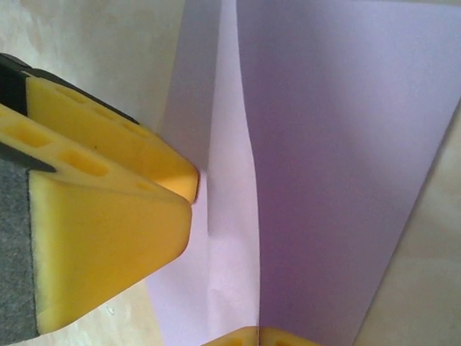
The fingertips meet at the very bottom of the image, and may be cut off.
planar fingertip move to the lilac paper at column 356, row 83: Right 24 mm, then up 64 mm
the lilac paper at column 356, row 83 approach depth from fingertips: 22 mm
